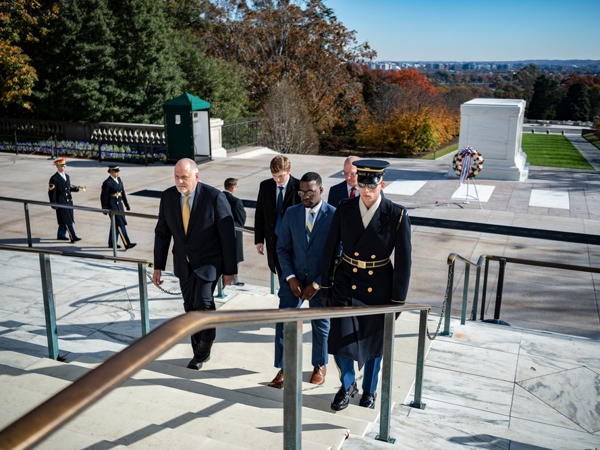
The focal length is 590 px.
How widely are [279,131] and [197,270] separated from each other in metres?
27.2

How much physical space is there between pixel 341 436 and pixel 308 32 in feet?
131

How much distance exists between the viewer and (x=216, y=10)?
4052 centimetres

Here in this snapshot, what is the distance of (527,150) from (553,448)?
35.2 meters

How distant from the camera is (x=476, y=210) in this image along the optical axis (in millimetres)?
14577

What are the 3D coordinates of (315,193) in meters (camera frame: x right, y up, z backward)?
(0.13, 0.26, -5.03)

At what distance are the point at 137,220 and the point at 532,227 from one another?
884cm

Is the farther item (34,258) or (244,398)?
(34,258)

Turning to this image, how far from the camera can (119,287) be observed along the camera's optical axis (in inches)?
297

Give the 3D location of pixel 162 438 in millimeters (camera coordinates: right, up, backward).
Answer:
(-716, -1110, -3098)

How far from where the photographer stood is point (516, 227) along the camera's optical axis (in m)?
13.0

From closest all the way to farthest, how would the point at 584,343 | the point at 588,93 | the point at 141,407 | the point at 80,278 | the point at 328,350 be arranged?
the point at 141,407 < the point at 328,350 < the point at 584,343 < the point at 80,278 < the point at 588,93

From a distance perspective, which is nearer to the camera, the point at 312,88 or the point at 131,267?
the point at 131,267

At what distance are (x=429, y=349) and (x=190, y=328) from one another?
4747mm

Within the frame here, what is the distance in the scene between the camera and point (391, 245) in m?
4.70

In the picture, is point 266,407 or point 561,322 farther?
point 561,322

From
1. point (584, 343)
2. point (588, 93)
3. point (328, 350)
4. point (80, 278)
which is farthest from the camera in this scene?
point (588, 93)

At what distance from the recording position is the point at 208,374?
4984 mm

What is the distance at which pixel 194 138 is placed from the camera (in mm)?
20573

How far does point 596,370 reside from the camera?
18.1 feet

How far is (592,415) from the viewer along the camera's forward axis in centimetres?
472

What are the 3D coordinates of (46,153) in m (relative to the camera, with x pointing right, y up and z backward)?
(-9.63, 2.72, -22.75)

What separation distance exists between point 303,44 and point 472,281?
3345 cm
